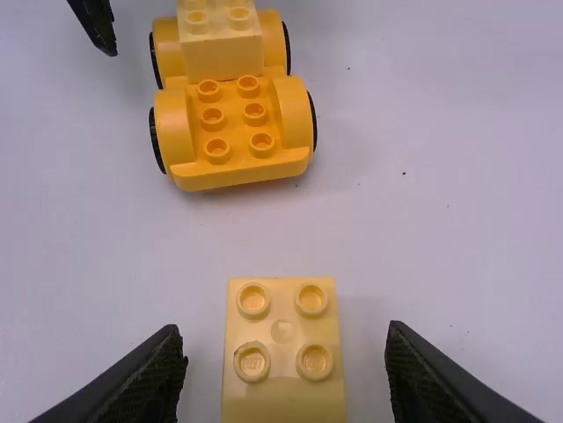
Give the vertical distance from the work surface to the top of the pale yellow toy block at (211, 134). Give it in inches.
1.3
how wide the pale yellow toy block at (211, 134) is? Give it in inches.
2.2
